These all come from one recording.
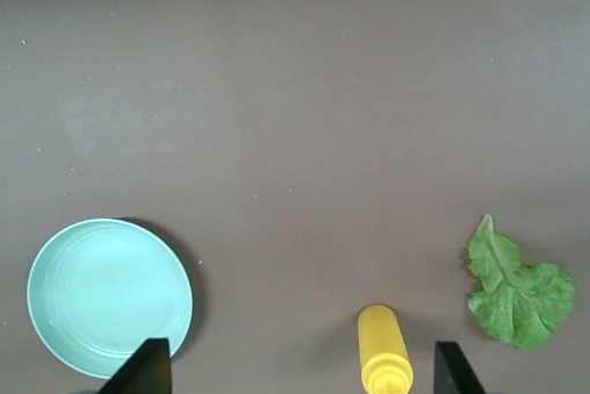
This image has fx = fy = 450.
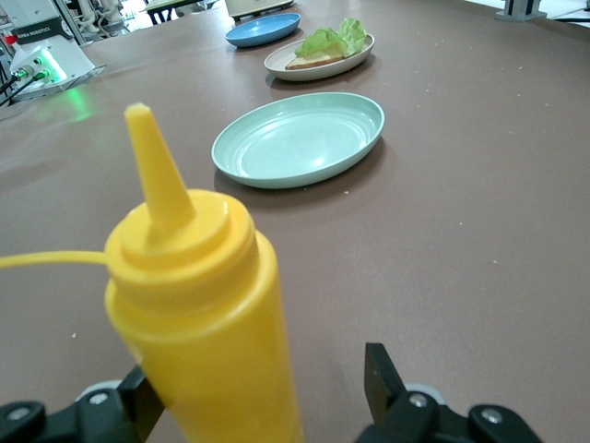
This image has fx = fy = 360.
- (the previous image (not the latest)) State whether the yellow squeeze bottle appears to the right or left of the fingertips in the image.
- right
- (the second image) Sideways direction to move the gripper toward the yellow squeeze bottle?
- left
